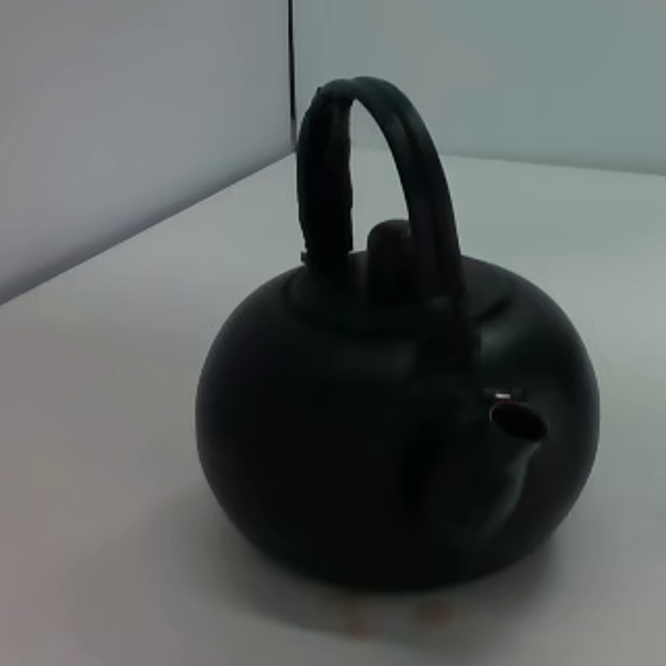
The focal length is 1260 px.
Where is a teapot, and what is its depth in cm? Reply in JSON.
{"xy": [399, 401], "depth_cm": 36.3}
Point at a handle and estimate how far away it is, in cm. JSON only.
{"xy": [324, 127], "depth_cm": 41.0}
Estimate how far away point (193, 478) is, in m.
0.474
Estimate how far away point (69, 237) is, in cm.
71.5
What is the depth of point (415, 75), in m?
0.931
